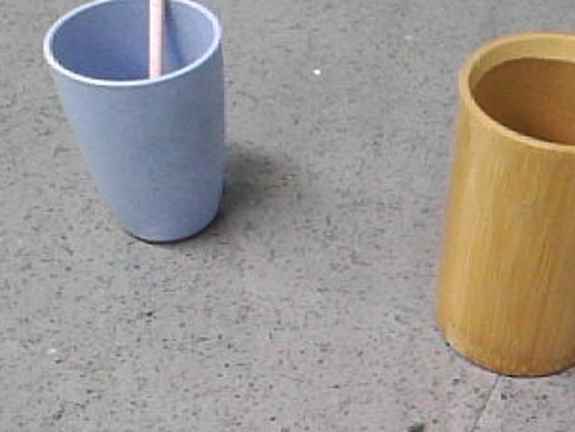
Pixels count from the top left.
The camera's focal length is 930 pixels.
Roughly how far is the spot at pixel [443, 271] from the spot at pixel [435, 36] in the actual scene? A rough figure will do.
271 millimetres
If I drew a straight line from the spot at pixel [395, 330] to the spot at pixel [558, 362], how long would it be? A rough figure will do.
78 millimetres
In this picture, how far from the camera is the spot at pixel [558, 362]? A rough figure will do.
409 millimetres
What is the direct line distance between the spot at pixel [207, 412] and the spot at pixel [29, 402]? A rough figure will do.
78 millimetres
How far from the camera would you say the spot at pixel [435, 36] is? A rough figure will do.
639 millimetres
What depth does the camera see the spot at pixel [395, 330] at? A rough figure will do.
440 millimetres
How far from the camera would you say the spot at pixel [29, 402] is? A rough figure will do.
420 millimetres
